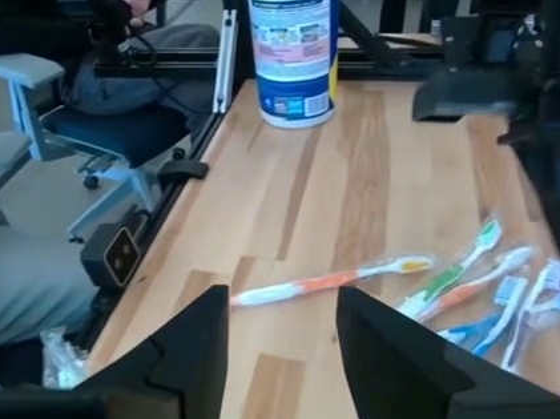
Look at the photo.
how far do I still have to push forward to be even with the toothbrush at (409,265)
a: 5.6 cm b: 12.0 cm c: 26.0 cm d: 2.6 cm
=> c
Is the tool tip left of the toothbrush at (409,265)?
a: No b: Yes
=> b
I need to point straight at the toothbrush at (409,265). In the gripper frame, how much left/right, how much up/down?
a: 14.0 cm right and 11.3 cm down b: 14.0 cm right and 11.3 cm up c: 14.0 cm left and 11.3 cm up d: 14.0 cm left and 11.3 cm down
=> a
